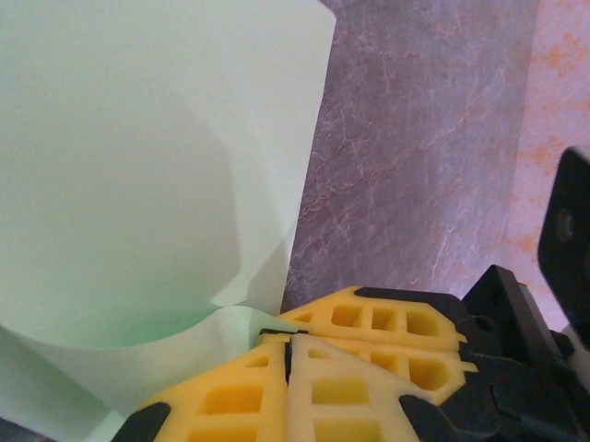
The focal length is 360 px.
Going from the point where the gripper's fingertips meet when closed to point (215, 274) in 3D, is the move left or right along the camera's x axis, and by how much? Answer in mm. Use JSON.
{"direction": "left", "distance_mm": 24}

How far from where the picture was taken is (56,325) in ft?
0.249

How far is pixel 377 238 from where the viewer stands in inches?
7.62

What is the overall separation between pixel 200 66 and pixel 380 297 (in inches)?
3.71

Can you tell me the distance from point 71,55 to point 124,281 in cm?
5.0

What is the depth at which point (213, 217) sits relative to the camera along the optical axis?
4.13 inches

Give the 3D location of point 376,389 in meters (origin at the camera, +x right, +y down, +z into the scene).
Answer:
(0.016, 0.030, 0.065)

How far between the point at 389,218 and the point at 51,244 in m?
0.166

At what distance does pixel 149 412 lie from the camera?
0.199ft

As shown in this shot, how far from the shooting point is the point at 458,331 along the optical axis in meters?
0.118

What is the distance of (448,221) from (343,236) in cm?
16.3

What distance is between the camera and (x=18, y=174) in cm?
6.8

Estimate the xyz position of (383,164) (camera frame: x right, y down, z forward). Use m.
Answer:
(0.047, -0.030, 0.186)

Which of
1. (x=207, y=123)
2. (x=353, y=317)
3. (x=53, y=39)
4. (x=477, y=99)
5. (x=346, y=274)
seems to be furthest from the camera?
(x=477, y=99)

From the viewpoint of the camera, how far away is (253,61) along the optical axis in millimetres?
109

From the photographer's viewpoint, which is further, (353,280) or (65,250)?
(353,280)

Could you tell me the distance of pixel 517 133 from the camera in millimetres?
492

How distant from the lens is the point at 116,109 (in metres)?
0.080

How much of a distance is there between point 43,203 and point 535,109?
65.0 cm

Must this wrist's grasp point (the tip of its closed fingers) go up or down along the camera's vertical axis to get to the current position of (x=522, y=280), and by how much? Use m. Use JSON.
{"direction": "down", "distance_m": 0.061}

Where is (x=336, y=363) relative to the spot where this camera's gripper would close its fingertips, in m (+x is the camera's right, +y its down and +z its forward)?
(0.008, -0.005, -0.018)

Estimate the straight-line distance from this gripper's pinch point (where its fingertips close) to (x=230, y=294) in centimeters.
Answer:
3.1

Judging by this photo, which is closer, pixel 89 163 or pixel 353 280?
pixel 89 163

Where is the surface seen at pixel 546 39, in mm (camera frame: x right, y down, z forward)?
(368, -264, 518)

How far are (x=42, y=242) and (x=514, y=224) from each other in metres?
0.657

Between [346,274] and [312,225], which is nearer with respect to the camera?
[312,225]

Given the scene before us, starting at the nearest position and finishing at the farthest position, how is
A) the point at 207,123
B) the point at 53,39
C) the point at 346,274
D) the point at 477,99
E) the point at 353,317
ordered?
the point at 53,39, the point at 207,123, the point at 353,317, the point at 346,274, the point at 477,99
